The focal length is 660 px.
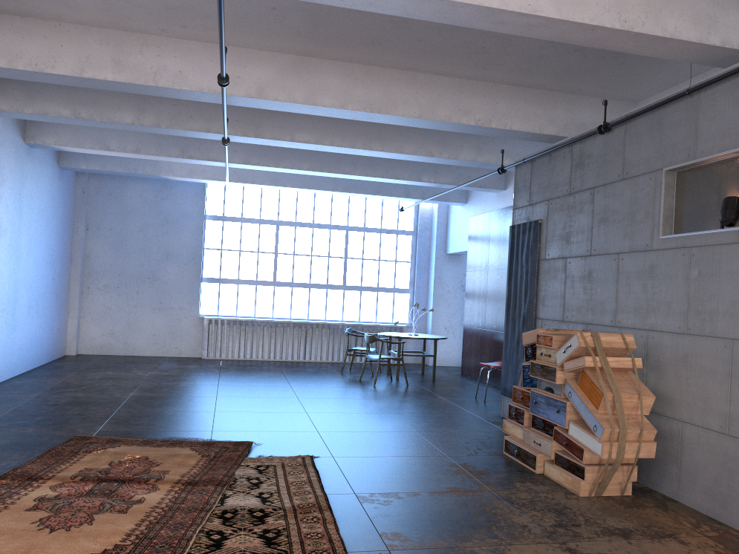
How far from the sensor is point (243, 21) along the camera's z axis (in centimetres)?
619

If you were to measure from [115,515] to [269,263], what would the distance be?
10.3m

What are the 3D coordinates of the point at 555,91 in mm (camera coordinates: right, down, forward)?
(2144, -2140, 7564)

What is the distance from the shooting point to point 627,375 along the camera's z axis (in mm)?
5374

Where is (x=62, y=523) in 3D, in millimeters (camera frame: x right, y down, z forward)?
(-1856, 1498, 4036)

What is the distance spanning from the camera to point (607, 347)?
5.27 meters

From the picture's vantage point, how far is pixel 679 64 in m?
6.50

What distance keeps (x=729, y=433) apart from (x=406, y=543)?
8.18ft

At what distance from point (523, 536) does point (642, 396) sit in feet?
5.41

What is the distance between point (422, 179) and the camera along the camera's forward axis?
11.2 metres

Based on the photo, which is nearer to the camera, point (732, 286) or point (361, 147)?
point (732, 286)

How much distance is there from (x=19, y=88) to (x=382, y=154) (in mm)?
4535

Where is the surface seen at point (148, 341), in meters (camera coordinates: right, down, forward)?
(-4.52, 1.32, 13.67)

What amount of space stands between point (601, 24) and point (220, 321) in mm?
10653

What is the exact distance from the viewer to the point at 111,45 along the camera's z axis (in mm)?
6600

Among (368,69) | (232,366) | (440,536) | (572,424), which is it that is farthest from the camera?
(232,366)

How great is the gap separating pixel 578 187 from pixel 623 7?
258 centimetres

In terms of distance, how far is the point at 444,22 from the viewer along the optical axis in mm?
4688

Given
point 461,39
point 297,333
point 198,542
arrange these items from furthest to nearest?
point 297,333
point 461,39
point 198,542

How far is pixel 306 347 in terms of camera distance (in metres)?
14.1

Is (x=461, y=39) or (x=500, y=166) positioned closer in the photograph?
(x=461, y=39)

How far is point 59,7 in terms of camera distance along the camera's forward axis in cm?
617

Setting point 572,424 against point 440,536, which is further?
point 572,424
